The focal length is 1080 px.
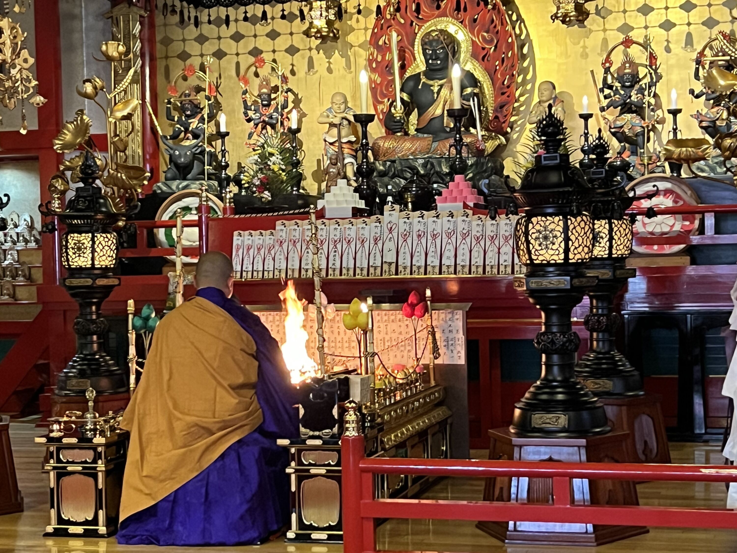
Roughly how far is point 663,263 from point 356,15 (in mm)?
5171

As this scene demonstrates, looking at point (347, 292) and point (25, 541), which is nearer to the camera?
point (25, 541)

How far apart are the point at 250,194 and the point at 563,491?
21.7 ft

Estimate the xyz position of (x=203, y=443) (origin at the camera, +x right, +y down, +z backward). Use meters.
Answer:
(-0.66, 0.66, -4.29)

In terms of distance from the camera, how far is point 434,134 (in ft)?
33.2

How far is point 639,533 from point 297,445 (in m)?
1.39

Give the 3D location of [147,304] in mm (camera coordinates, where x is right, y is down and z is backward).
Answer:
(-1344, 170, -6586)

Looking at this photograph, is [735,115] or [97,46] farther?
[97,46]

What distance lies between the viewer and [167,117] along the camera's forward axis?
420 inches

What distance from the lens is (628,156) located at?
9.21 metres

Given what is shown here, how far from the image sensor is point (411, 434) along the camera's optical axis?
4.96m

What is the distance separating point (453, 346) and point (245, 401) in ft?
5.75

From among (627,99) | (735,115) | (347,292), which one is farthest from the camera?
(627,99)

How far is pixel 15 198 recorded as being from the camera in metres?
10.4

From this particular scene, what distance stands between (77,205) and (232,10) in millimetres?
6128

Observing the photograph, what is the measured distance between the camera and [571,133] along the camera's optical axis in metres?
10.1

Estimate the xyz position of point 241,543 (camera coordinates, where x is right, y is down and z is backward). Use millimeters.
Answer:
(-501, 1051, -4258)

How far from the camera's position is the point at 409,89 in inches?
408

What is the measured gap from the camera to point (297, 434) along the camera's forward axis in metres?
4.54

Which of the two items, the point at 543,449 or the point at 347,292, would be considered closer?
the point at 543,449

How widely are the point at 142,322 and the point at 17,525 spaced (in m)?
1.84

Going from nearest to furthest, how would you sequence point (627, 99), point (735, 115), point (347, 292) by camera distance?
point (735, 115) → point (347, 292) → point (627, 99)

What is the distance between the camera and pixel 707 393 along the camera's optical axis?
21.9 ft
